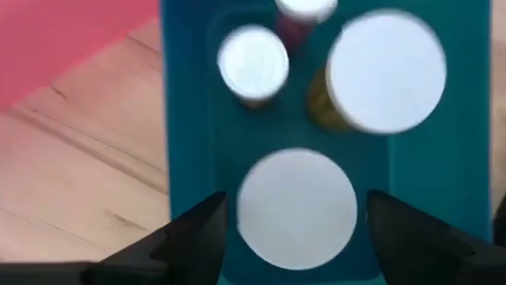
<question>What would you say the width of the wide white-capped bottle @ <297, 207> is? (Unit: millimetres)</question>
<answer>Somewhere near 46 millimetres.</answer>
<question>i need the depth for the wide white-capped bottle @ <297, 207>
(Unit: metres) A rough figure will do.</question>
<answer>Looks like 0.11 metres.</answer>
